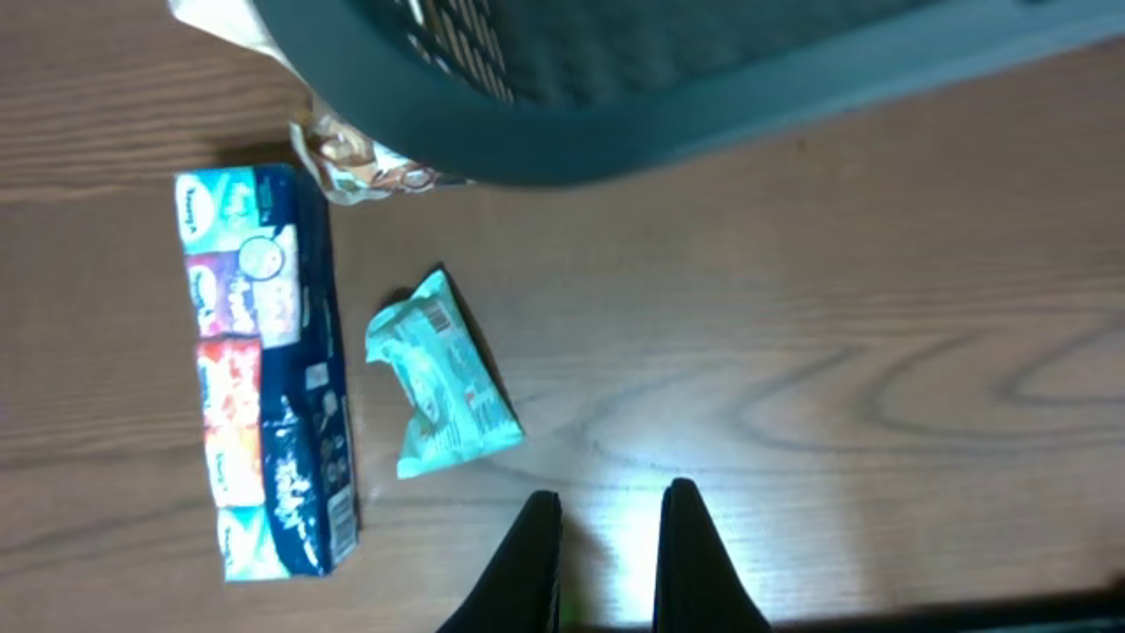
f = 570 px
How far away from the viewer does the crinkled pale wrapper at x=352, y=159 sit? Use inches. approximately 14.2 inches
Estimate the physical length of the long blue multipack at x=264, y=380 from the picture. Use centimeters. approximately 25.8 centimeters
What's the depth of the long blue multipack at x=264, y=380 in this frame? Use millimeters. approximately 349 millimeters
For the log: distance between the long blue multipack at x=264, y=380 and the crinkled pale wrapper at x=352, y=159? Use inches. approximately 5.8 inches
